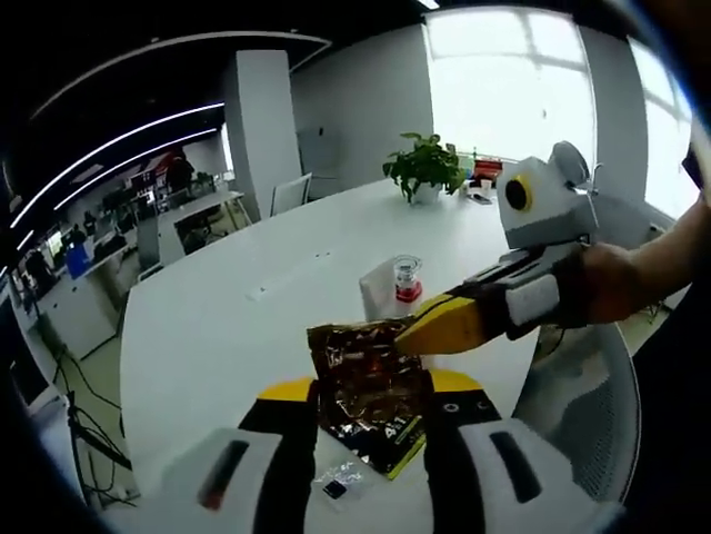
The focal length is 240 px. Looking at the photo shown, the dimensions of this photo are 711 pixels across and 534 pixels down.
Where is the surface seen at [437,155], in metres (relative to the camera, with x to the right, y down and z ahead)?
(0.340, -0.487, 0.914)

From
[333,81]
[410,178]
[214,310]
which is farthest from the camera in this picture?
[333,81]

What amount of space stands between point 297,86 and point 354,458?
433.1 cm

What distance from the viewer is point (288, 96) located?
2.358 m

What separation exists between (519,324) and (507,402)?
0.849 feet

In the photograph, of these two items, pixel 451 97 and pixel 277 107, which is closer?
pixel 451 97

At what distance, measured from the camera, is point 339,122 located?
282.4 cm

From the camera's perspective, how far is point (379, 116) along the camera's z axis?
2441mm

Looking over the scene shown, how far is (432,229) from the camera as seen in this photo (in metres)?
0.793

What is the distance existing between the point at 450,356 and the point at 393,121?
2.750 metres

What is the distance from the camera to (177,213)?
6.747 feet

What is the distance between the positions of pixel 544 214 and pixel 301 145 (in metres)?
4.011

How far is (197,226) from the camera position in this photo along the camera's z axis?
2.780 metres

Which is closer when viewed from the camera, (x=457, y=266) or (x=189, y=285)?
(x=457, y=266)

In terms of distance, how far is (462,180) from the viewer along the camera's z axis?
40.81 inches

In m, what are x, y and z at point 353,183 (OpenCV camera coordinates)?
(-0.089, -1.160, 3.156)

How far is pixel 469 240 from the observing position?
0.694m
